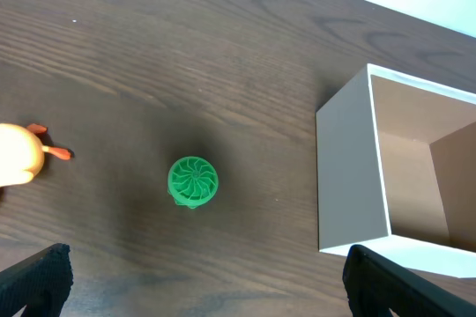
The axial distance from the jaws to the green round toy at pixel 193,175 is 7 in.
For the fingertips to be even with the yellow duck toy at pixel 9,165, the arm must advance 6 in.
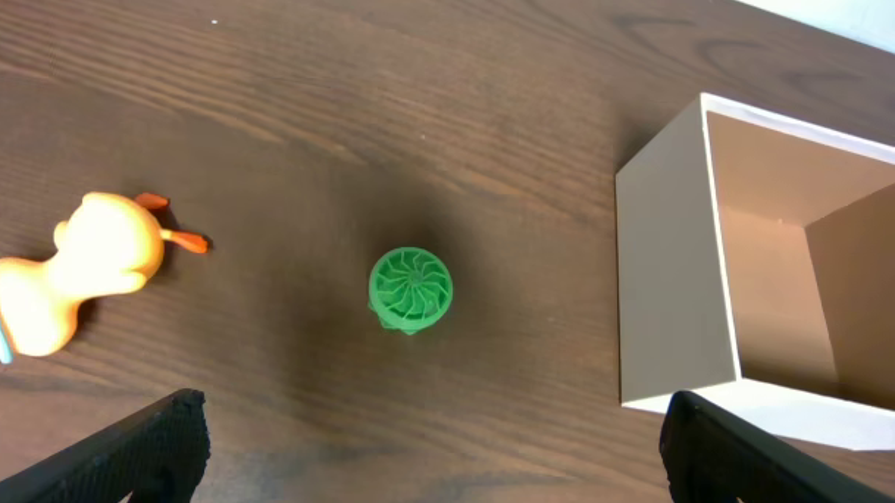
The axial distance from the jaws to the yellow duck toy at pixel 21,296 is 5 in.
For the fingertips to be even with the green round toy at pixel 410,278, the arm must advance 7 in.
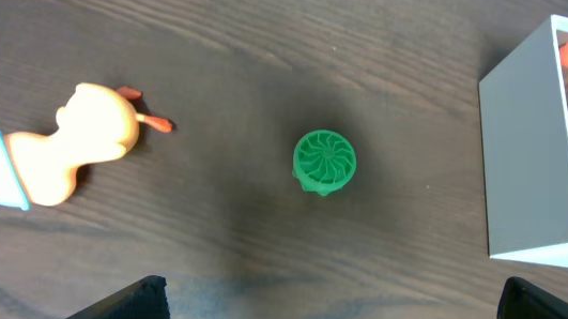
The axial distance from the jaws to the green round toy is 7 in.
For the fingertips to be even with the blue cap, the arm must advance 5 in.
